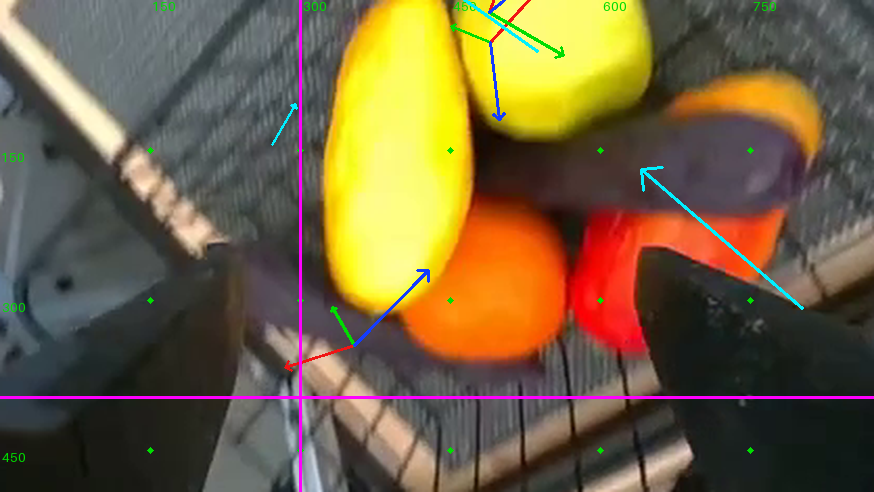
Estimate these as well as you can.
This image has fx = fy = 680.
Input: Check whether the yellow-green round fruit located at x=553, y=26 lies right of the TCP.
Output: yep
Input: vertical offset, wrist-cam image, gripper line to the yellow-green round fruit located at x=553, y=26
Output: up by 0.7 inches
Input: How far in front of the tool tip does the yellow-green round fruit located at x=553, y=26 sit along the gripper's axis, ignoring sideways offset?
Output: about 5.1 inches
